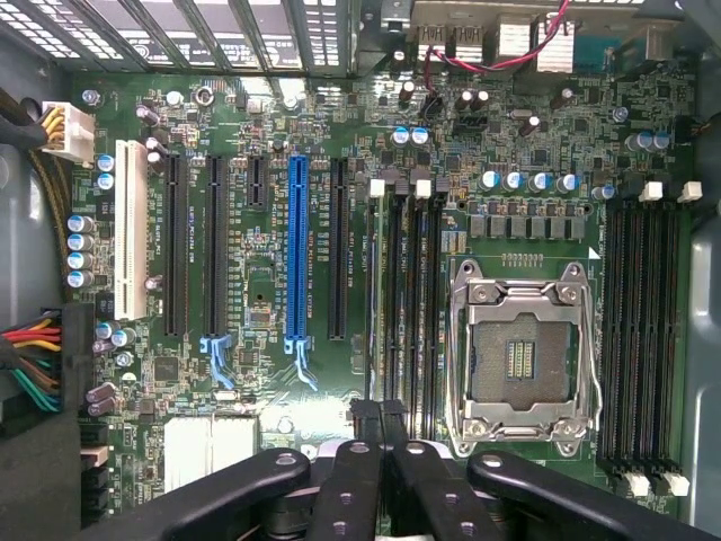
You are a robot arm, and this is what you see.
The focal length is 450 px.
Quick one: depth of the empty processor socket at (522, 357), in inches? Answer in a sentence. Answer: The empty processor socket at (522, 357) appears at a camera distance of 9.0 in.
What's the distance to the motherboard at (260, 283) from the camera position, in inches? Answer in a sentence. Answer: The photo places the motherboard at (260, 283) at a depth of 8.9 in.
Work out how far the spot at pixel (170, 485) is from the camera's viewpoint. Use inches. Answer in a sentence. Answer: Seen from the camera, the spot at pixel (170, 485) lies at a depth of 8.6 in.
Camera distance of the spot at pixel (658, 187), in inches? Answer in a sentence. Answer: The spot at pixel (658, 187) appears at a camera distance of 8.4 in.
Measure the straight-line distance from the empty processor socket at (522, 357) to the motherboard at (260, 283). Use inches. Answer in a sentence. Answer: In the real scene, the empty processor socket at (522, 357) and the motherboard at (260, 283) are separated by 5.5 in, point to point.
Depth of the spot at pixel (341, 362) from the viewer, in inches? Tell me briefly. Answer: The spot at pixel (341, 362) sits 9.0 in from the camera.
